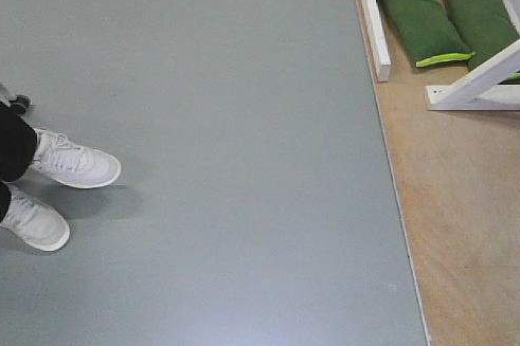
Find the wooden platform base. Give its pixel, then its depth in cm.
(484, 188), 147.4 cm
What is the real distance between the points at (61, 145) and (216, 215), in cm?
44.6
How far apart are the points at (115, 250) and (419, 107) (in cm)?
100.5
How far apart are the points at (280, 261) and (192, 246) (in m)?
0.24
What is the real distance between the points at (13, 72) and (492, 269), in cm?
162.3
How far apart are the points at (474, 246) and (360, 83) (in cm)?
63.9
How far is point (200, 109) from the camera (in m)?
1.68
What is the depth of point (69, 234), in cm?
138.8
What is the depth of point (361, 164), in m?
1.54
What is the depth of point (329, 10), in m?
1.96
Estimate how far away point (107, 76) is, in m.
1.77
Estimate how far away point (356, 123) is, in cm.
163.0
